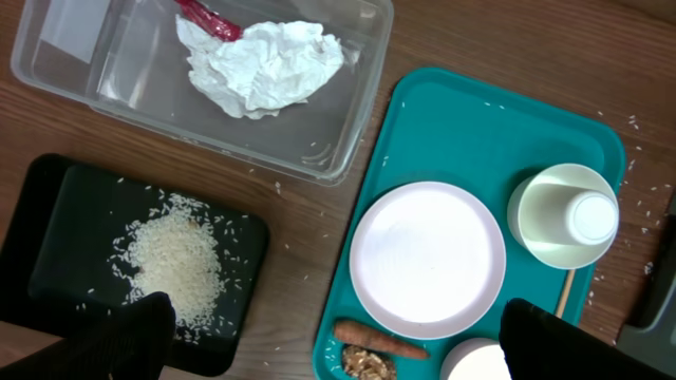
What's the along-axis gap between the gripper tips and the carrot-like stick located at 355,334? Approximately 21.1 cm.
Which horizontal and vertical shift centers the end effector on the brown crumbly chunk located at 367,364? The move is 3.3 cm to the right and 28.8 cm down.
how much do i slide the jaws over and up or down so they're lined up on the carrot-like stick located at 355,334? 1.9 cm to the right and 24.9 cm down.
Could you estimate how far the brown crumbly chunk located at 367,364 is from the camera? The depth is 40.1 cm.
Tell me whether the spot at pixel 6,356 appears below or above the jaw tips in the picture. In the picture, the spot at pixel 6,356 is below the jaw tips.
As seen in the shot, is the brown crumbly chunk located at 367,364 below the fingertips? Yes.
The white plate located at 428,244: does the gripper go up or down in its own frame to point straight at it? In the gripper's frame, the vertical direction toward the white plate located at 428,244 is down.
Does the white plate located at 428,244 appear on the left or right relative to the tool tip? My answer: right.
